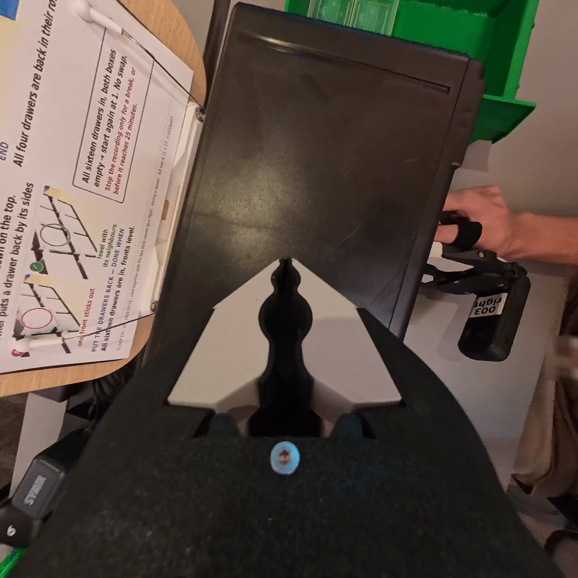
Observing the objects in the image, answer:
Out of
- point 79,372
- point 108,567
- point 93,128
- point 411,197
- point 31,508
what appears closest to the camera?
point 108,567

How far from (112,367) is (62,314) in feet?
0.231

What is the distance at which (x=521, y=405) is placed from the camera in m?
0.367

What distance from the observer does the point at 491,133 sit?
1.030 feet

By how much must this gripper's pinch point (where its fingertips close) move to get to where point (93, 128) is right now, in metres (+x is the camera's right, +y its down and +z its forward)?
(-0.148, -0.107, 0.031)

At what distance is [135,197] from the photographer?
0.215 meters

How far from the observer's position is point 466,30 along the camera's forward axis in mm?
348

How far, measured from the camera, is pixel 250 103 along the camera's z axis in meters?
0.151

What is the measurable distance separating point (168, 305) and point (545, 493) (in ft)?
2.348

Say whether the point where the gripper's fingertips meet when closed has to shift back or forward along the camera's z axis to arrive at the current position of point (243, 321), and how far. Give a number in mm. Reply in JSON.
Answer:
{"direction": "back", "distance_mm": 62}

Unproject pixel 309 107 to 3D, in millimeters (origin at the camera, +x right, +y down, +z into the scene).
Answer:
(13, -112, 150)

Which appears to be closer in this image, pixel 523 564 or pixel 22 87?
pixel 523 564

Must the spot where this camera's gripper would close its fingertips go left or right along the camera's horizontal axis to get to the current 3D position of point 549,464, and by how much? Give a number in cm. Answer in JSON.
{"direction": "right", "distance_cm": 44.3}

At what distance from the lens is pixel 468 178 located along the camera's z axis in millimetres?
357

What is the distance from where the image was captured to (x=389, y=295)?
152 mm

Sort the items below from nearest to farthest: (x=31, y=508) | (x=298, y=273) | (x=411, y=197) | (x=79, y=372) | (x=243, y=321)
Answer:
1. (x=243, y=321)
2. (x=298, y=273)
3. (x=411, y=197)
4. (x=79, y=372)
5. (x=31, y=508)

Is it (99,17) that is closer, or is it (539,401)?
(99,17)

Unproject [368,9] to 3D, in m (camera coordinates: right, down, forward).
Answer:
(0.111, -0.392, 0.340)

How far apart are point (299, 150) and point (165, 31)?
0.610 ft

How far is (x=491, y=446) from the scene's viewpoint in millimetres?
370

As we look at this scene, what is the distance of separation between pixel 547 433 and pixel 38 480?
2.426ft

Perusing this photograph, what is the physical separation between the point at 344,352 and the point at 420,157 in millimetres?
138

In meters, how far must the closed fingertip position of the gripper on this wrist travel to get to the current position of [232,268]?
0.036

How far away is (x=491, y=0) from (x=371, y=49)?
0.382 m

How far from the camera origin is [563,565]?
32.3cm

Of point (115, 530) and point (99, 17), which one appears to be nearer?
point (115, 530)

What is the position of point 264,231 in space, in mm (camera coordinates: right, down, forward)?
(-16, -37, 153)
